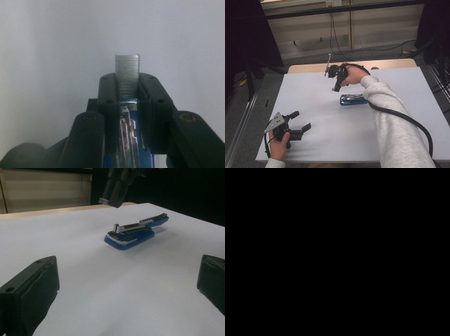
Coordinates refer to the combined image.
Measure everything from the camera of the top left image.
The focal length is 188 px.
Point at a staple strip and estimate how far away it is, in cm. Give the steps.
Location: (127, 72)
Endpoints: (127, 55), (127, 97)
Apparent span = 97 − 55 = 42 px
Physical span ≈ 2.3 cm
Distance from the camera = focal length × physical span / apparent span = 188 × 2.3 / 42 = 10.3 cm
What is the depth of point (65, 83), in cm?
19.2
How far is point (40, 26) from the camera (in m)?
0.193
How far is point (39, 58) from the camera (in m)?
0.193
